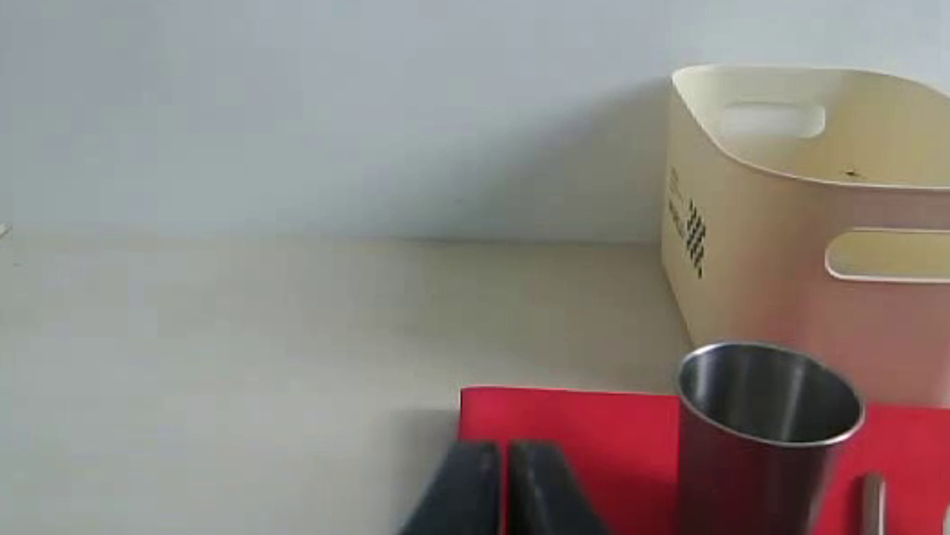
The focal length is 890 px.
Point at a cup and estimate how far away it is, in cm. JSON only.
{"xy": [769, 416], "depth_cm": 42.0}
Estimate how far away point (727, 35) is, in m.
0.647
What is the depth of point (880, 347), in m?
0.490
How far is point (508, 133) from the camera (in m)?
0.674
